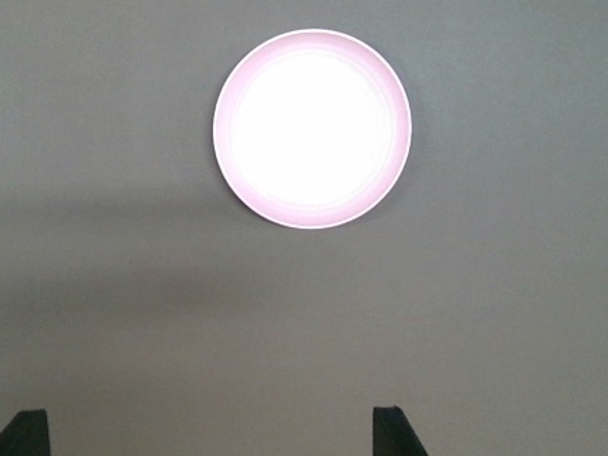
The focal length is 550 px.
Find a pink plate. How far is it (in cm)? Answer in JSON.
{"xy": [313, 127], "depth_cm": 56.6}
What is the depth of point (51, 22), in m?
0.564
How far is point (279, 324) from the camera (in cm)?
60.6
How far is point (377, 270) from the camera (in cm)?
59.3
